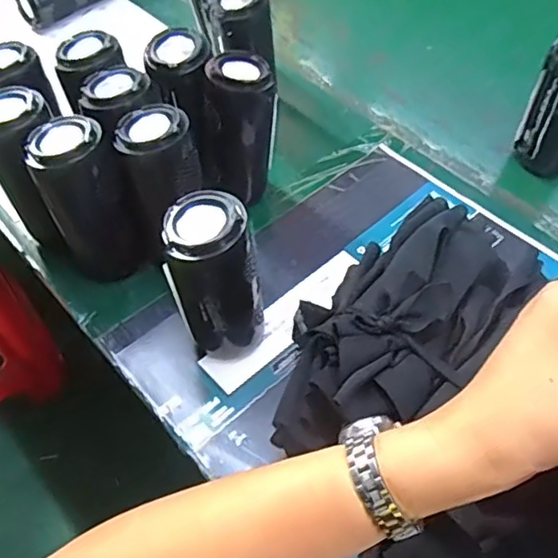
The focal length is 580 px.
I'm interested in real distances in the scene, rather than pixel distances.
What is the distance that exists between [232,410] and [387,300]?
154 mm

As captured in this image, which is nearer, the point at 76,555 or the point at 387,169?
the point at 76,555

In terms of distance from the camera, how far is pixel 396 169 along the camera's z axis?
63.3 centimetres

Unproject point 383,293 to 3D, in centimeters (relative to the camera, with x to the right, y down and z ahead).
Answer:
(7.5, 1.0, 41.9)

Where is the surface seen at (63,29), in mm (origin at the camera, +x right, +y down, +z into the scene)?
(-288, -335, 774)

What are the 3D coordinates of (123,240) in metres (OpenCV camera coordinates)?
(-0.135, -0.034, 0.505)

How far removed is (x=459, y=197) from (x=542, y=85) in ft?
0.433

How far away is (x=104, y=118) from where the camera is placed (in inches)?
18.19

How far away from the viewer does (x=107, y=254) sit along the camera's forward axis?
513mm

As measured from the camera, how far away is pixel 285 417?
414 mm

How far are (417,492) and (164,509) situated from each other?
0.402 ft

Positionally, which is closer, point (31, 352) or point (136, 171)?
point (136, 171)

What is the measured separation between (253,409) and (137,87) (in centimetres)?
27.8

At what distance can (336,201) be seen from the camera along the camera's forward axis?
2.008 feet

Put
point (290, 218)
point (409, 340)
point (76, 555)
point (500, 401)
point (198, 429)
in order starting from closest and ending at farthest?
point (500, 401)
point (76, 555)
point (409, 340)
point (198, 429)
point (290, 218)

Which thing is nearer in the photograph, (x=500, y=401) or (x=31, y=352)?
(x=500, y=401)

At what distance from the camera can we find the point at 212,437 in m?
0.454

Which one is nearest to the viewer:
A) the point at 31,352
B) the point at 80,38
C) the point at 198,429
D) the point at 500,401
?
the point at 500,401

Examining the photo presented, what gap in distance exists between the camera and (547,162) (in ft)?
2.032

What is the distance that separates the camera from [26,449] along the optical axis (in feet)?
4.038

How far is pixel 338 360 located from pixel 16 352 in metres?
0.869

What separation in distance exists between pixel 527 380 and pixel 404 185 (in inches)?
16.05

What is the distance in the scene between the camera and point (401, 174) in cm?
63.0
